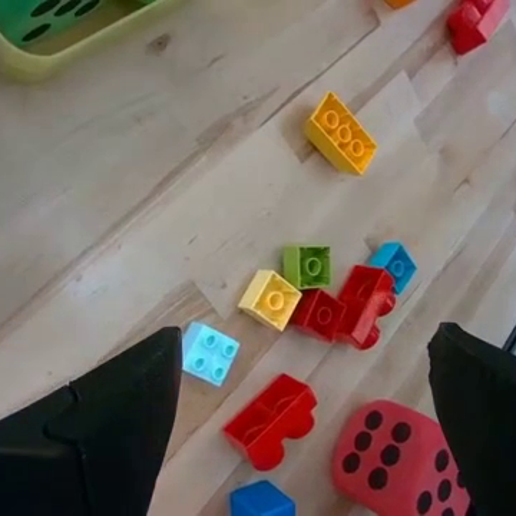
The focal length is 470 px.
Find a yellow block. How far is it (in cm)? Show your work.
Pixel: (273, 295)
Endpoints: (250, 286), (293, 311)
Apparent span = sqrt((293 - 250)^2 + (311 - 286)^2) = 50 px
Actual span: about 3.6 cm
Distance = focal length * actual span / apparent span = 470 * 3.6 / 50 = 33.8 cm
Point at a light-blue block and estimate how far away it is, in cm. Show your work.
Pixel: (208, 349)
Endpoints: (195, 375), (216, 332)
Apparent span = sqrt((216 - 195)^2 + (375 - 332)^2) = 48 px
Actual span: about 3.1 cm
Distance = focal length * actual span / apparent span = 470 * 3.1 / 48 = 30.4 cm
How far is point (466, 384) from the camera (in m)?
0.086
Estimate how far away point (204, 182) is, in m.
0.320
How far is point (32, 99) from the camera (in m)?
0.262
